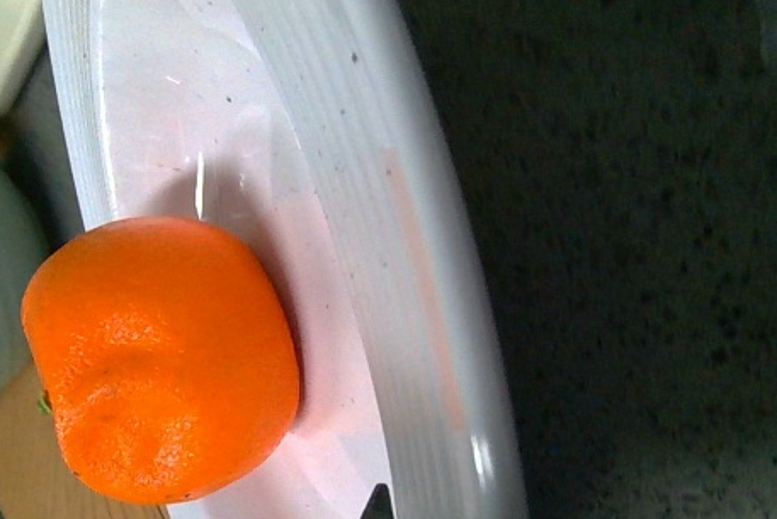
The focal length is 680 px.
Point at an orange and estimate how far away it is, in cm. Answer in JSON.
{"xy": [157, 330], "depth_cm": 14.0}
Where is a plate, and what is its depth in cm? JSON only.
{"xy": [240, 80], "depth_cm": 14.9}
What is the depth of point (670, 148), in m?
0.110
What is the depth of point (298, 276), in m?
0.157
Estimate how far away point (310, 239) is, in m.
0.150
